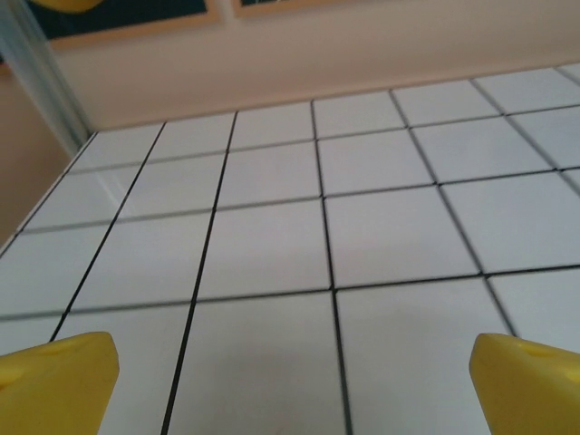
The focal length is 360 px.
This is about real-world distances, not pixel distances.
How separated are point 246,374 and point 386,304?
0.098 m

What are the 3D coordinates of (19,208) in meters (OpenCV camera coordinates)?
(-0.306, -0.012, 0.404)

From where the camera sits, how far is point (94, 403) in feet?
0.283

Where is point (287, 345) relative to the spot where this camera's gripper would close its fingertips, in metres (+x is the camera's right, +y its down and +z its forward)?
(-0.002, 0.044, 0.127)

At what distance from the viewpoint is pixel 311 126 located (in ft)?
1.368

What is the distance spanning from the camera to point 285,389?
201 millimetres

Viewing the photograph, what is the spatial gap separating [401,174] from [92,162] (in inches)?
14.20

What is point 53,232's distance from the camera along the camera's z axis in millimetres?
343

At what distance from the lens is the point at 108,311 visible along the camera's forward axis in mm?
262

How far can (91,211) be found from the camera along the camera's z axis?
359mm

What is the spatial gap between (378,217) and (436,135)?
0.447ft

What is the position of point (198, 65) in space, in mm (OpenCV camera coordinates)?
(-122, -207, 480)

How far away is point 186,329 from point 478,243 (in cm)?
21.4

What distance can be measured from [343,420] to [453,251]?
13.9 cm

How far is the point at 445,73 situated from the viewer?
480 millimetres

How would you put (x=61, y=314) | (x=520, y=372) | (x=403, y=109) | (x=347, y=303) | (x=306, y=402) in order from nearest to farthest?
(x=520, y=372) < (x=306, y=402) < (x=347, y=303) < (x=61, y=314) < (x=403, y=109)

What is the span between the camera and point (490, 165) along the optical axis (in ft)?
1.039

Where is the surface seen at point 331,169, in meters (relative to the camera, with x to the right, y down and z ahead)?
(0.042, -0.049, 0.349)

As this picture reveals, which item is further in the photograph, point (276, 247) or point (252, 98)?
point (252, 98)

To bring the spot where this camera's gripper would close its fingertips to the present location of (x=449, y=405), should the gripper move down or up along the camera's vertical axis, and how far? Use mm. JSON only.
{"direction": "down", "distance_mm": 61}

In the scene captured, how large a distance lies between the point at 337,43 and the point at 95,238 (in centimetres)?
36.9

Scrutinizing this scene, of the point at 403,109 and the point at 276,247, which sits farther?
the point at 403,109

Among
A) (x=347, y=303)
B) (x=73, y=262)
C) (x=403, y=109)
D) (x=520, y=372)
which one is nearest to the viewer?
(x=520, y=372)

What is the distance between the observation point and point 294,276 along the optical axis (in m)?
0.259

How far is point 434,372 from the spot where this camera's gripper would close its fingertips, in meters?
0.138

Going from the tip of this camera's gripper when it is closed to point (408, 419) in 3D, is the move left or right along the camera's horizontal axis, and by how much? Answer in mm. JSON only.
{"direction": "right", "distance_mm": 60}
